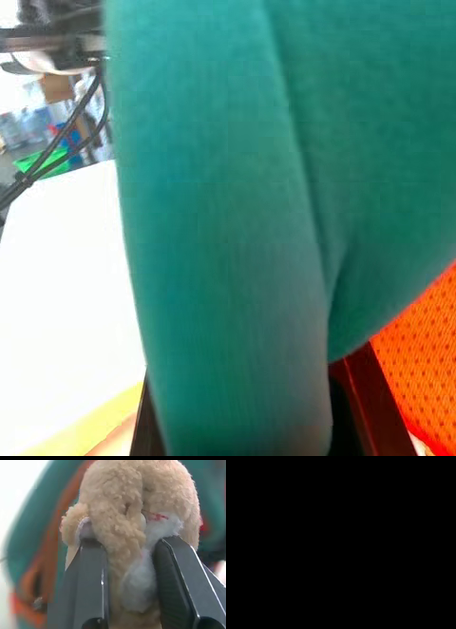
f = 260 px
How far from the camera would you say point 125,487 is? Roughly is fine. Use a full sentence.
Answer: In camera coordinates, point 125,487 has a depth of 8 cm.
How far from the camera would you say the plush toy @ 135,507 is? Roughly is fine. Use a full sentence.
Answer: In camera coordinates, the plush toy @ 135,507 has a depth of 8 cm.
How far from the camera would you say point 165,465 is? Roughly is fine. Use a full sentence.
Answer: In camera coordinates, point 165,465 has a depth of 9 cm.
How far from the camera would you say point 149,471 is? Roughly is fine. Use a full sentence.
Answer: In camera coordinates, point 149,471 has a depth of 9 cm.
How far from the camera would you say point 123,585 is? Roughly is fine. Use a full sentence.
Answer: In camera coordinates, point 123,585 has a depth of 8 cm.
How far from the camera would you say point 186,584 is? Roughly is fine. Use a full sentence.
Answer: In camera coordinates, point 186,584 has a depth of 7 cm.
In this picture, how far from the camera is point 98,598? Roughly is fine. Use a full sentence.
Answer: The estimated depth of point 98,598 from the camera is 6 cm.
